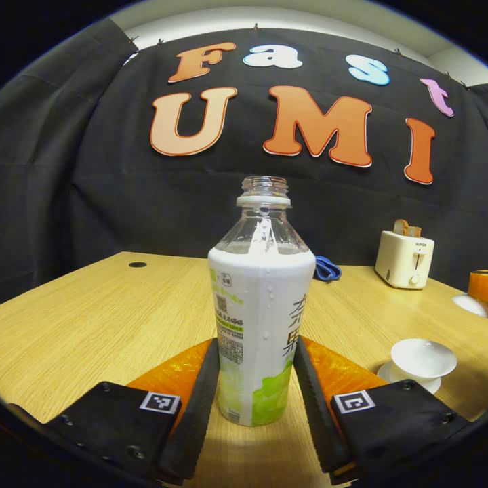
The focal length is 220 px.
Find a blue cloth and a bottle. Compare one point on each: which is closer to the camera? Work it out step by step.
Blue cloth: at (328, 272), depth ≈ 52.8 cm
Bottle: at (262, 259), depth ≈ 8.8 cm
Comparison: 8.8 < 52.8
Closer: bottle
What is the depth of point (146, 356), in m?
0.19
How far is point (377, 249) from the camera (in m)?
0.67
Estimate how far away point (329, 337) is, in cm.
25.8
